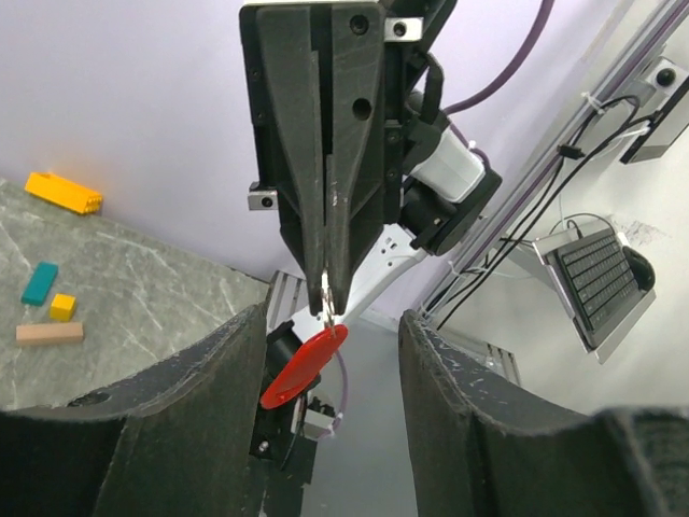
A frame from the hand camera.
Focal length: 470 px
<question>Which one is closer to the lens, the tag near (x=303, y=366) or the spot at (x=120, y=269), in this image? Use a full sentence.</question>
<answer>Of the two, the tag near (x=303, y=366) and the spot at (x=120, y=269), the one nearest the camera is the tag near (x=303, y=366).</answer>
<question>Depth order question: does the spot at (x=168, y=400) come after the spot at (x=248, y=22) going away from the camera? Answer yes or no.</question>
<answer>no</answer>
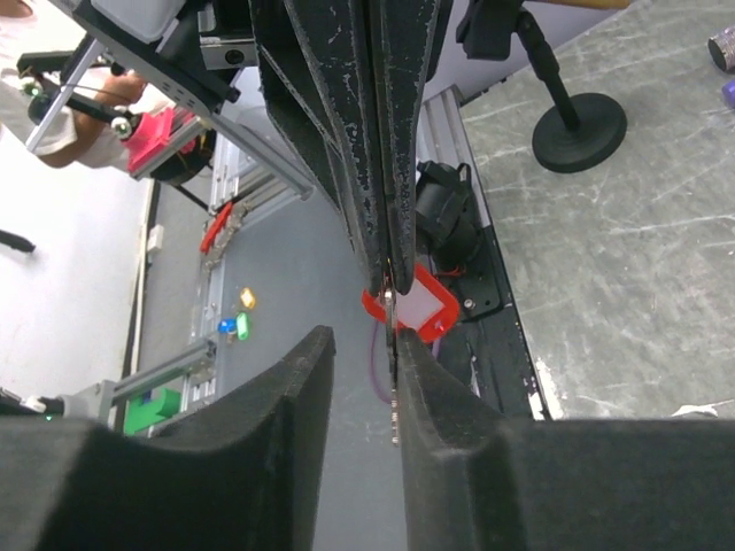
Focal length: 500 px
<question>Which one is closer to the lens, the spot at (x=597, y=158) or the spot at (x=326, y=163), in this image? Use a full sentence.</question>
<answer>Of the two, the spot at (x=597, y=158) and the spot at (x=326, y=163), the one nearest the camera is the spot at (x=326, y=163).</answer>
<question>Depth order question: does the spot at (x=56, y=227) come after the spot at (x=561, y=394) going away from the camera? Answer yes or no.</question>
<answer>yes</answer>
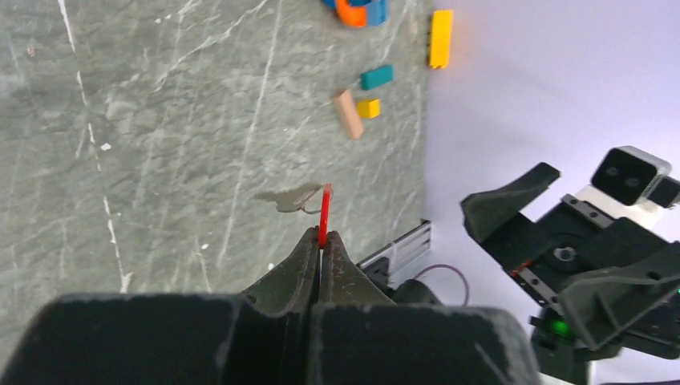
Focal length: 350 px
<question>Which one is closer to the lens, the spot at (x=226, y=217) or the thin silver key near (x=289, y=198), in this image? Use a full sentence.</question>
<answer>Of the two, the spot at (x=226, y=217) and the thin silver key near (x=289, y=198), the one nearest the camera is the spot at (x=226, y=217).</answer>
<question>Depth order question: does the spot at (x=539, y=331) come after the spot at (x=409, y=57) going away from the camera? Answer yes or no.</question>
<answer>no</answer>
